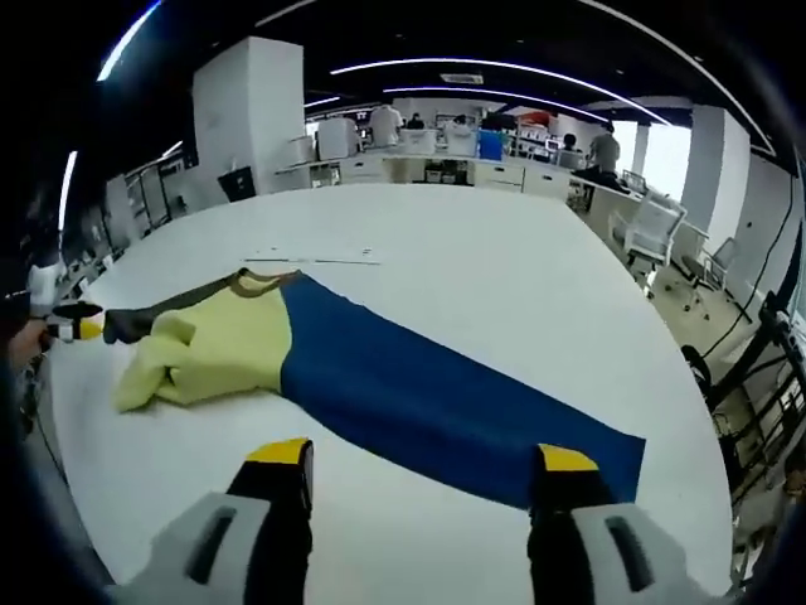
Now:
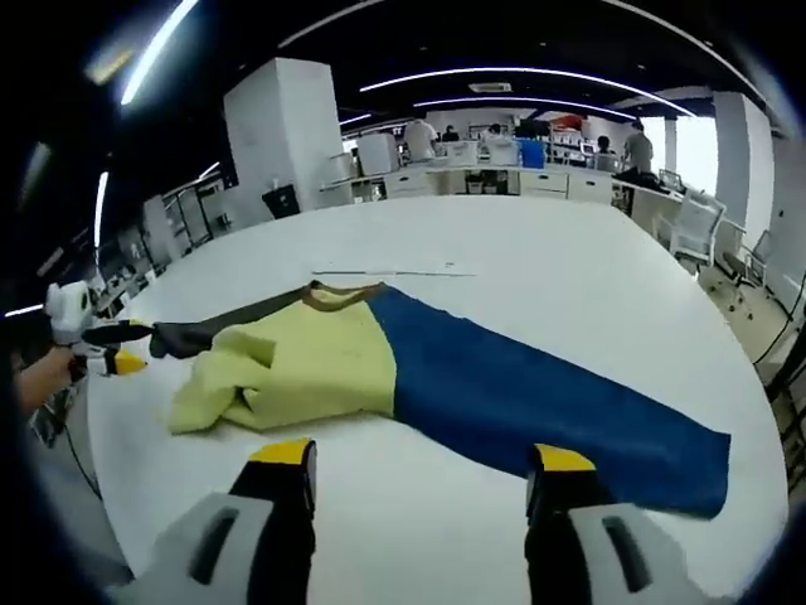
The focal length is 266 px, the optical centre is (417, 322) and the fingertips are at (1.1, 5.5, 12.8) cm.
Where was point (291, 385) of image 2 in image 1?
[205, 363]
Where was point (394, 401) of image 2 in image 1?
[281, 379]
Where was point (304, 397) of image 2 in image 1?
[214, 375]
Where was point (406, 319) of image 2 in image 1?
[310, 306]
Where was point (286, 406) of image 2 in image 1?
[201, 383]
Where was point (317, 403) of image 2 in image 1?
[225, 381]
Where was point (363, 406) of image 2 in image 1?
[258, 383]
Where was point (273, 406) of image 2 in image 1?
[192, 382]
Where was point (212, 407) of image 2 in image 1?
[147, 386]
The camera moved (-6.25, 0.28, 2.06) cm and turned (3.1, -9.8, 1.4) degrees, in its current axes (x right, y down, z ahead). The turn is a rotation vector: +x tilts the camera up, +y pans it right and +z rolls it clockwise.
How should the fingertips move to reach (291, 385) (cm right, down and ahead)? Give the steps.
Same point in image 1: (205, 363)
Lens distortion: too large to triangulate
Depth by eye ~ 19.5 cm
Right of the camera ~ -10.2 cm
Down from the camera ~ 5.1 cm
Offset = (right, down, depth) - fingertips = (-10.2, 5.1, 19.5) - (1.1, 5.5, 12.8) = (-11.3, -0.4, 6.7) cm
Between the fingers? no
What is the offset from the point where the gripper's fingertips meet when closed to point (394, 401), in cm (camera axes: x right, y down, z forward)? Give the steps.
Same point in image 1: (281, 379)
Lens distortion: too large to triangulate
Depth by eye ~ 20.9 cm
Right of the camera ~ -1.8 cm
Down from the camera ~ 6.4 cm
Offset = (right, down, depth) - fingertips = (-1.8, 6.4, 20.9) - (1.1, 5.5, 12.8) = (-2.9, 0.9, 8.1) cm
Between the fingers? no
